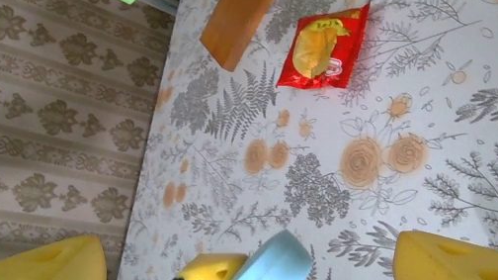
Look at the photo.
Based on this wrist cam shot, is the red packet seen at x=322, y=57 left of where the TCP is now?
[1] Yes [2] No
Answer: 2
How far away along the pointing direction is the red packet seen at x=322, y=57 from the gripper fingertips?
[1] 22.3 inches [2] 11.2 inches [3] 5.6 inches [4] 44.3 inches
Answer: 2
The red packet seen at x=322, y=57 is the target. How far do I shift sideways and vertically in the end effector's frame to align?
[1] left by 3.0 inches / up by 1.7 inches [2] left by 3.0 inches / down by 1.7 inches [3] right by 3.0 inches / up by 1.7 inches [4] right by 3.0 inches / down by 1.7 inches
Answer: 4
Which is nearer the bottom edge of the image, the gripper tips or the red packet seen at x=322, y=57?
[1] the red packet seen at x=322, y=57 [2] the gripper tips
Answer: 2
